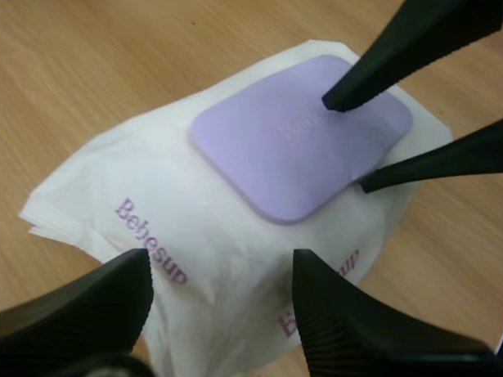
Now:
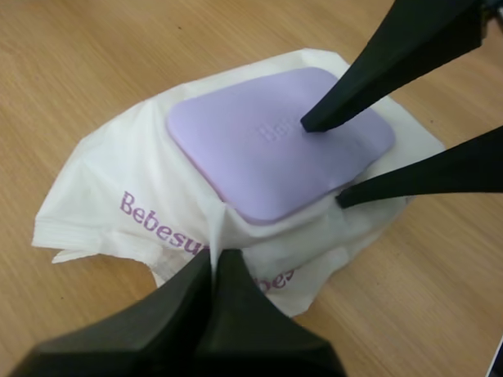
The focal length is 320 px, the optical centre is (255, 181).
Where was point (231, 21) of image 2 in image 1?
[242, 16]
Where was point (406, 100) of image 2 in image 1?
[415, 91]
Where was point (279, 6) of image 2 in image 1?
[289, 0]
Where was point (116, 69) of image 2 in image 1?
[134, 64]
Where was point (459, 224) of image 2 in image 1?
[468, 212]
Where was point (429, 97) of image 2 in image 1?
[438, 89]
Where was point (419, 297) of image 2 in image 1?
[429, 281]
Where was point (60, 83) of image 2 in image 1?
[81, 78]
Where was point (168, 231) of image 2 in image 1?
moved
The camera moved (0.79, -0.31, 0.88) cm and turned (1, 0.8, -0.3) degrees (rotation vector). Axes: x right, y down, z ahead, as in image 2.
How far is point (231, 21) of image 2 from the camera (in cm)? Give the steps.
In image 1: (242, 16)
Lens distortion: small
Without the rotation = (242, 16) rotated by (-1, -0.8, 0.3) degrees = (238, 23)
Parallax in x = 238 − 231 = 7 px, too small to triangulate
Estimated depth ≈ 32.4 cm
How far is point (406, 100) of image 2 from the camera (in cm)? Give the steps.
In image 1: (415, 91)
Lens distortion: small
Without the rotation = (415, 91) rotated by (-1, -0.8, 0.3) degrees = (409, 98)
Parallax in x = 409 − 406 = 3 px, too small to triangulate
Estimated depth ≈ 30.8 cm
